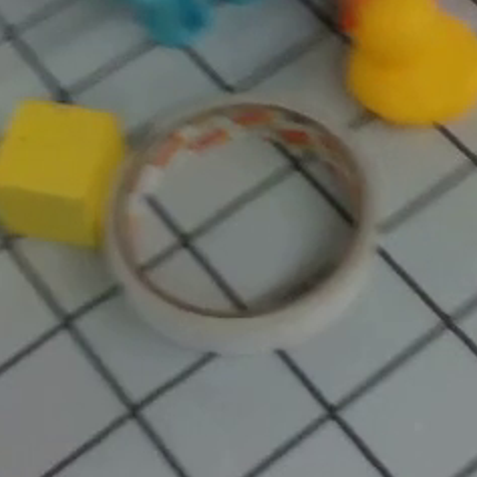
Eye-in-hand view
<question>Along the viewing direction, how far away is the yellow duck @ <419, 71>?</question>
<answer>The camera is 41.0 centimeters from the yellow duck @ <419, 71>.</answer>
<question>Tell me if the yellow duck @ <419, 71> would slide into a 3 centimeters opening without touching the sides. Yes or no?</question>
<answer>no</answer>
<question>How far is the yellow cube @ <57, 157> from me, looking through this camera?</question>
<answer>The camera is 39.2 centimeters from the yellow cube @ <57, 157>.</answer>
